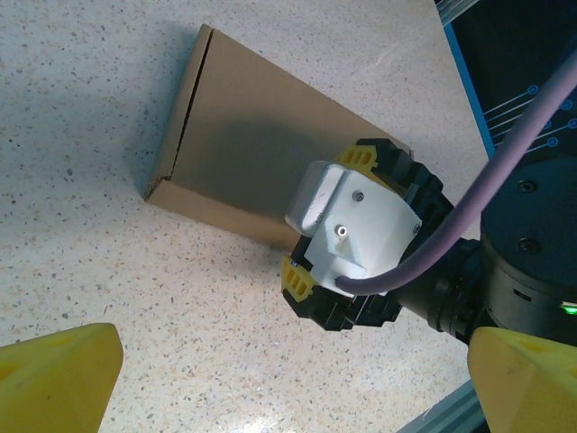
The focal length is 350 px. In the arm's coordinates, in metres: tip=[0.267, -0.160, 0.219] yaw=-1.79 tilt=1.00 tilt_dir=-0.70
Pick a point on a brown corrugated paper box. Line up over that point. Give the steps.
Brown corrugated paper box: pixel (249, 126)
Going straight down, the gripper lands at: (127, 347)
Offset right in the picture ≈ 0.059 m
Offset up in the picture ≈ 0.180 m
Picture right, in the arm's axes = (cos(yaw), sin(yaw)) = (cos(-1.79), sin(-1.79)) = (-0.217, -0.976)
Picture up, in the arm's axes = (-sin(yaw), cos(yaw)) = (0.976, -0.217)
Move = offset right × picture right + offset up × picture up = 0.059 × (-0.217, -0.976) + 0.180 × (0.976, -0.217) = (0.163, -0.097) m
New position = tip + move = (0.267, -0.160) + (0.163, -0.097) = (0.430, -0.257) m
Distance to move = √(0.163² + (-0.097)²) = 0.190 m
Lined up already (within 0.02 m)? 0.190 ≥ 0.02, so no
